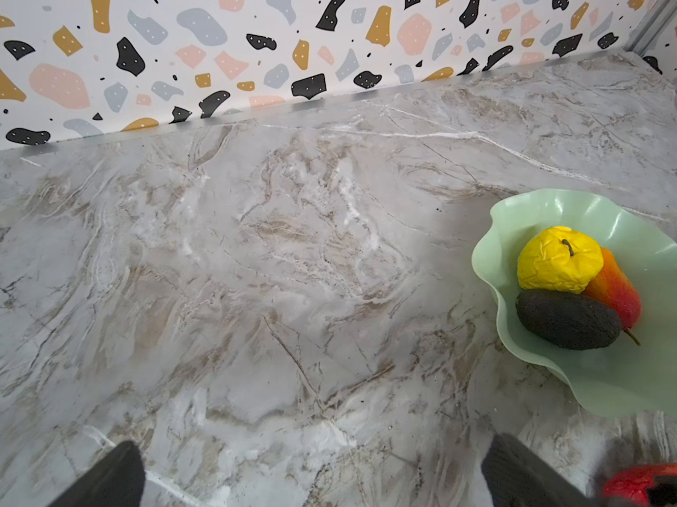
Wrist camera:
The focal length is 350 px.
### the dark oval fruit how wide
Report lengths in m.
0.050 m or so.

### Distance of the pale green fruit bowl located at (665, 375) relative to the dark oval fruit located at (577, 323) in m?
0.083 m or so.

